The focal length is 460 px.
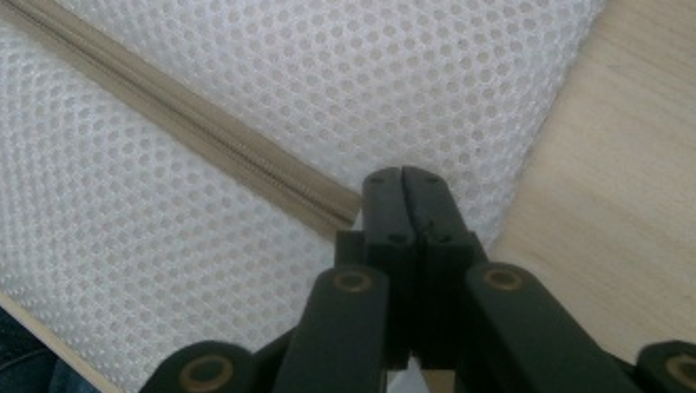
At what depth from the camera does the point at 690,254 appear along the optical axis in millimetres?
113

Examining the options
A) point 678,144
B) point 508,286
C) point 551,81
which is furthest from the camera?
point 678,144

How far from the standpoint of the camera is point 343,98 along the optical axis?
95mm

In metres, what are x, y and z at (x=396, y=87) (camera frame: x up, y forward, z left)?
(0.022, 0.093, -0.010)

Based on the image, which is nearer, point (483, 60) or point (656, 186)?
point (483, 60)

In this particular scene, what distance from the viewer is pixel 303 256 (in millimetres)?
98

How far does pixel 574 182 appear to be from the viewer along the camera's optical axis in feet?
0.390

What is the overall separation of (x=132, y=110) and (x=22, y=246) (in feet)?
0.140

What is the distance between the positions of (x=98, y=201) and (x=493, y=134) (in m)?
0.086

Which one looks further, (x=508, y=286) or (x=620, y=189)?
(x=620, y=189)

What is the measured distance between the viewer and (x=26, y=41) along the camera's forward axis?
0.364 feet

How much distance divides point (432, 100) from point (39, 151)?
89mm

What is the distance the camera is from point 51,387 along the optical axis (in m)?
0.227

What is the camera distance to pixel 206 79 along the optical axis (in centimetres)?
10.1

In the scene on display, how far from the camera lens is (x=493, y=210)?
96 mm

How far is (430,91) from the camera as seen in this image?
92mm

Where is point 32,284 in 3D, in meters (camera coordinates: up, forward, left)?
(-0.021, 0.111, 0.074)

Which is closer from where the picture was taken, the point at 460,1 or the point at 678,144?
the point at 460,1

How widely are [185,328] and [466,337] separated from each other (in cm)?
6.3

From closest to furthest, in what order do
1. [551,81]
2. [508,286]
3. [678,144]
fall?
[508,286]
[551,81]
[678,144]

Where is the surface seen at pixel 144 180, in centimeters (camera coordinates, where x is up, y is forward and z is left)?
(0.4, 10.1, 4.4)

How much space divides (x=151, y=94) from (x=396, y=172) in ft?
0.190
